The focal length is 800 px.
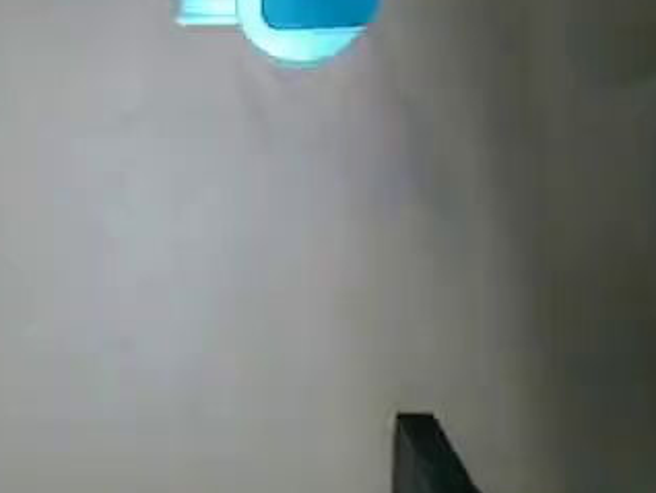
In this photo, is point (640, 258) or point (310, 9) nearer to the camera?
point (310, 9)

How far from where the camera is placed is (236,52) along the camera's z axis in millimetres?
554

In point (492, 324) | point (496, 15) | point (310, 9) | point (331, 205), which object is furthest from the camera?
point (492, 324)

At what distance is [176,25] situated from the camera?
544mm

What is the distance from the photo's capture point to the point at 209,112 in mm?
567

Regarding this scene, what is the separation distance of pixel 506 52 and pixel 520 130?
0.187 feet

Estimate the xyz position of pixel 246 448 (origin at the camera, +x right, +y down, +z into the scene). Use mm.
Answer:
(-68, 162, 662)

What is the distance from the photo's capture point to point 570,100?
0.581m

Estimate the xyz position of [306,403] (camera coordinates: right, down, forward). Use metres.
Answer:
(-0.019, 0.122, 0.651)

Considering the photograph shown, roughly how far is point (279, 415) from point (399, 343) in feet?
0.366

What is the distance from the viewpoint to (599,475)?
68.7cm

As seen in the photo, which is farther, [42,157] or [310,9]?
[42,157]

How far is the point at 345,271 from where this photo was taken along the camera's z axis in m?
0.614

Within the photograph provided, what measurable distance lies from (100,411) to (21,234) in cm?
16.0

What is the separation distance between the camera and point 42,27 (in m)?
0.538

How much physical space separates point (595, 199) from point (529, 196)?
0.153 ft

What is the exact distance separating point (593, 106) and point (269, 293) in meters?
0.268

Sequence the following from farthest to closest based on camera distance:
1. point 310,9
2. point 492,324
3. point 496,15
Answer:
point 492,324 > point 496,15 > point 310,9

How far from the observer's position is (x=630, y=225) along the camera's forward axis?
2.021ft

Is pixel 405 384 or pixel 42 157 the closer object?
pixel 42 157

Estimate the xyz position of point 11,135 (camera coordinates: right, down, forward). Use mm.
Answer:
(-234, -82, 563)

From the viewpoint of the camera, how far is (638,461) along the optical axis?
0.684 m

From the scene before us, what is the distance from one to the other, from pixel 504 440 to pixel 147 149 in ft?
1.182
